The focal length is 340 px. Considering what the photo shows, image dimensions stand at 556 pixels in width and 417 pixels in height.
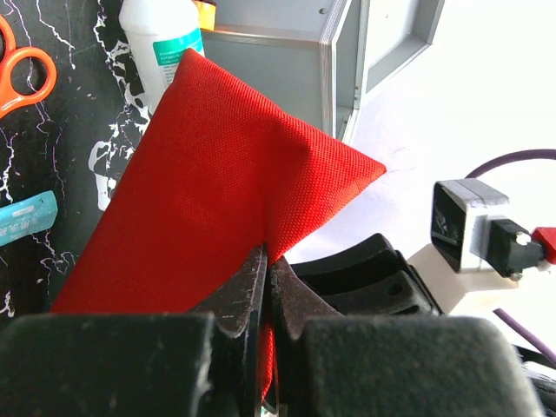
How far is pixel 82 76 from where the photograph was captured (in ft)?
0.620

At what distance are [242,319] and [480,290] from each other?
0.460 ft

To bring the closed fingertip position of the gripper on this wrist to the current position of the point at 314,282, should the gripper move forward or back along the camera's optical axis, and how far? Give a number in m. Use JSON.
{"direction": "forward", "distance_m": 0.049}

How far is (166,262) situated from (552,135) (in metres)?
0.733

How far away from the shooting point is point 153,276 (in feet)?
0.554

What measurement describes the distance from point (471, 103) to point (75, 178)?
685 millimetres

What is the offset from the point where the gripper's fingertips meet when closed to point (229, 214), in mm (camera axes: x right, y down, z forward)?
(-17, -17, 4)

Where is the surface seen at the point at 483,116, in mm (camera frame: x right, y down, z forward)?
(401, -178, 637)

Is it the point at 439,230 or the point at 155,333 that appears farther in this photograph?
the point at 439,230

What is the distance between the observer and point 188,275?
0.528 ft

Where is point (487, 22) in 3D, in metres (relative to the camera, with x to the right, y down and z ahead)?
(0.385, -0.336, 0.598)

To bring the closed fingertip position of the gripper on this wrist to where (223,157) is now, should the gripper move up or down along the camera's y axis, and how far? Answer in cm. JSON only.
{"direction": "up", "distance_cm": 4.3}

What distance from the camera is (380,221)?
29.47 inches

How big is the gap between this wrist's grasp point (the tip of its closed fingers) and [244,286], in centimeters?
5.3

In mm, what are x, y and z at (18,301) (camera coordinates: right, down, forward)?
(-139, 50, 185)

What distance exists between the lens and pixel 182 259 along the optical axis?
0.532 feet

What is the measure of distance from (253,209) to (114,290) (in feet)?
0.288

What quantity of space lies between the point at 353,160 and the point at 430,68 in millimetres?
629

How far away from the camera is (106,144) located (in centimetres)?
21.8

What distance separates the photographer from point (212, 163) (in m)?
0.157

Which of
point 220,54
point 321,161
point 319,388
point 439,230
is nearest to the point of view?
point 319,388

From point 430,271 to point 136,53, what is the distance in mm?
212

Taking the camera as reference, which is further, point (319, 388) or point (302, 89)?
point (302, 89)

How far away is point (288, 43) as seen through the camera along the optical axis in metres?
0.237

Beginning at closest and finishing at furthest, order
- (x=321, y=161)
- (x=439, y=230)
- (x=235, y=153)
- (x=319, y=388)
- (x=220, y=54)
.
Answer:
(x=319, y=388)
(x=321, y=161)
(x=235, y=153)
(x=439, y=230)
(x=220, y=54)

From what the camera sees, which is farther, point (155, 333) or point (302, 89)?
point (302, 89)

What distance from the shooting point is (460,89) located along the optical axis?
63.7 centimetres
